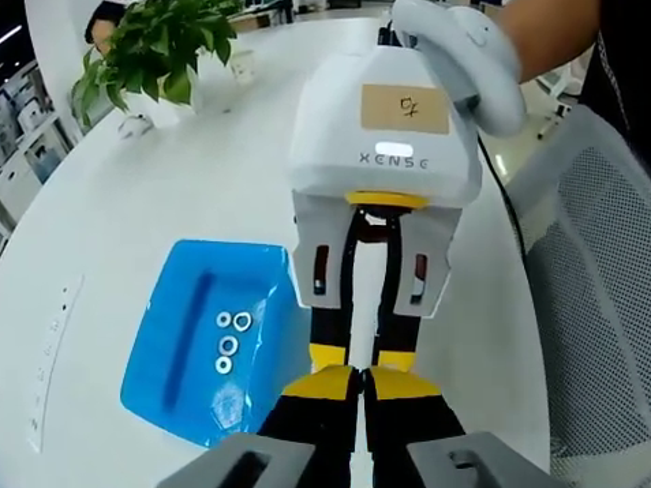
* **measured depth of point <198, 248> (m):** 0.258
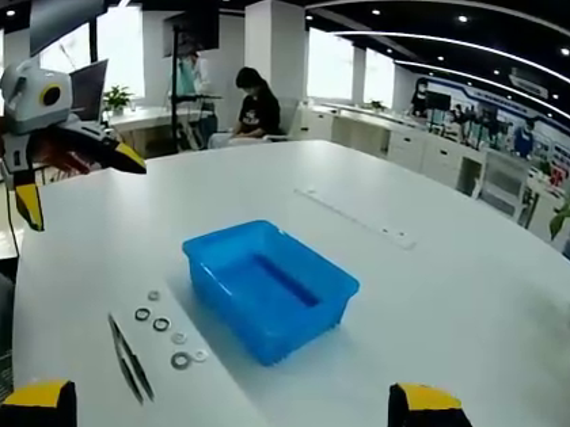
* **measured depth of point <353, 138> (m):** 3.271
